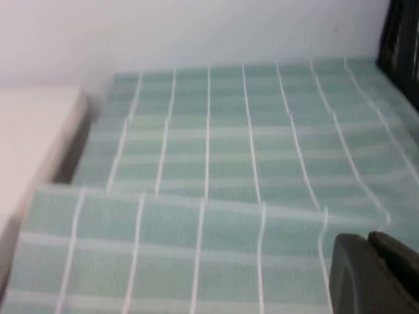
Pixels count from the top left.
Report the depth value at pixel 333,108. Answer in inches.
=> 19.3 inches
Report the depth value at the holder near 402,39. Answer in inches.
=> 20.1 inches
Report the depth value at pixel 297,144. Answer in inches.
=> 17.2 inches
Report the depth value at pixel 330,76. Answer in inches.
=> 21.8 inches
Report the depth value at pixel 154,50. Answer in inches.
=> 22.8 inches
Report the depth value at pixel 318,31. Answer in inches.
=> 22.2 inches
